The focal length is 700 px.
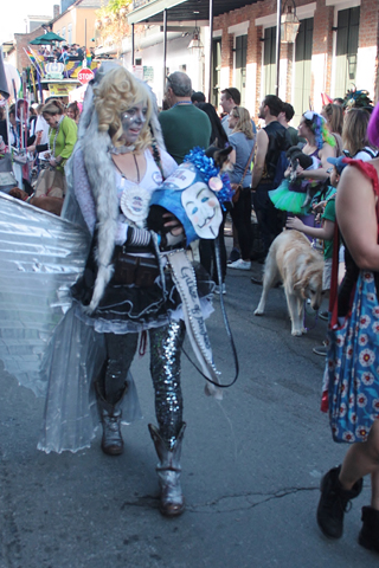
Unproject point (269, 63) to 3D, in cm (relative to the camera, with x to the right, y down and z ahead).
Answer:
(207, -571, 1816)

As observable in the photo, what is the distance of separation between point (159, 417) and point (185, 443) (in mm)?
760

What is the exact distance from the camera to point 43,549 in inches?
111

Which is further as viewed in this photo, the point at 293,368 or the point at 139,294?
the point at 293,368

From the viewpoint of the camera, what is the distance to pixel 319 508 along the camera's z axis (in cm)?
295

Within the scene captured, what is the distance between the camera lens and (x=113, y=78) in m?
3.00

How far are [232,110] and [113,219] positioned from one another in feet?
18.8

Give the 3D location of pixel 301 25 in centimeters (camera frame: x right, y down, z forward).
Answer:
(259, -599, 1625)

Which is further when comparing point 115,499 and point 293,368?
point 293,368

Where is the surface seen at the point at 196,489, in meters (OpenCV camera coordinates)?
(0.03, 0.98, 3.33)

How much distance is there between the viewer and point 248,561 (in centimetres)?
275

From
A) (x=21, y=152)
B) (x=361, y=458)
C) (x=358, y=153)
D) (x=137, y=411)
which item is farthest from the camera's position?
(x=21, y=152)

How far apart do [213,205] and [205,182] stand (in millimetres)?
101

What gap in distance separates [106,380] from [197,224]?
98 centimetres

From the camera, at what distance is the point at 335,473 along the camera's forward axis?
9.43ft

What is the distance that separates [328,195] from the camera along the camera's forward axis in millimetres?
5657

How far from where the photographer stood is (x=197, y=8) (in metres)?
19.3

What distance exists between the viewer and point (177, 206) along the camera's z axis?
2944mm

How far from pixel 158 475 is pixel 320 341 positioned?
301cm

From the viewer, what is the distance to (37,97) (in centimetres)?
2538

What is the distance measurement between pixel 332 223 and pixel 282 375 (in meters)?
1.18

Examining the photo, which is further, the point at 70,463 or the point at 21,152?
the point at 21,152

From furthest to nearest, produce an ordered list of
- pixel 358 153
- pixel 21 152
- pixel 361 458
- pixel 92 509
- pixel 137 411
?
pixel 21 152
pixel 358 153
pixel 137 411
pixel 92 509
pixel 361 458
